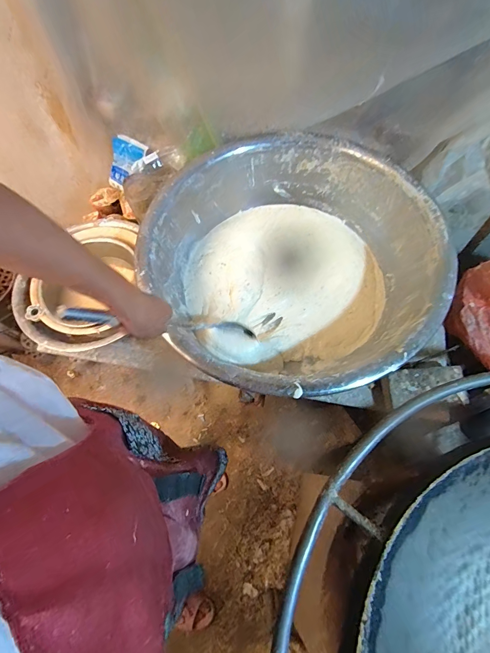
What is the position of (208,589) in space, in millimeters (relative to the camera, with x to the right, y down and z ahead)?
(-118, 855, 1069)

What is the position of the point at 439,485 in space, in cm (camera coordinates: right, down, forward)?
(25.8, 21.2, 43.7)

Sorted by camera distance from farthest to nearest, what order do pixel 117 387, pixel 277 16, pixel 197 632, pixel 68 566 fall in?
pixel 117 387
pixel 197 632
pixel 277 16
pixel 68 566

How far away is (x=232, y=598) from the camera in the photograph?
3.491ft

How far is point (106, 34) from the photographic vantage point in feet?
2.191

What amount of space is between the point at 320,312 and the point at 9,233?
594 millimetres

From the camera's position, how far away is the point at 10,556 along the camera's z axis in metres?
0.158

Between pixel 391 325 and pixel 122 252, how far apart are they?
61.8cm

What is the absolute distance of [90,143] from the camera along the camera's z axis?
0.911 meters

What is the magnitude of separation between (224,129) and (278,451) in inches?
41.64

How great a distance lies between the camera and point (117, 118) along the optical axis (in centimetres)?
83.2

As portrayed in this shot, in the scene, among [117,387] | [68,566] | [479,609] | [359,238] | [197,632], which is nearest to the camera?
[68,566]

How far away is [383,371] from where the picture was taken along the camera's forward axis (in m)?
0.529

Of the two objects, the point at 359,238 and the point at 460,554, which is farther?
the point at 359,238

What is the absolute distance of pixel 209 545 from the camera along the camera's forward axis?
3.722ft

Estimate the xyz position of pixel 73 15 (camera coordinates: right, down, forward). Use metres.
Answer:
(-0.338, -0.611, 0.647)

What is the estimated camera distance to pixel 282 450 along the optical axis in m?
1.238

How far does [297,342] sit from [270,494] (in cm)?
73.9

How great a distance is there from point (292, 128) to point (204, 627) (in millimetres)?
1441

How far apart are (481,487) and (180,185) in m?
0.753

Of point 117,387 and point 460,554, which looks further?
point 117,387

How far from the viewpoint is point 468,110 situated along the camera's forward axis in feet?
2.066

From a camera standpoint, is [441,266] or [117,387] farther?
[117,387]
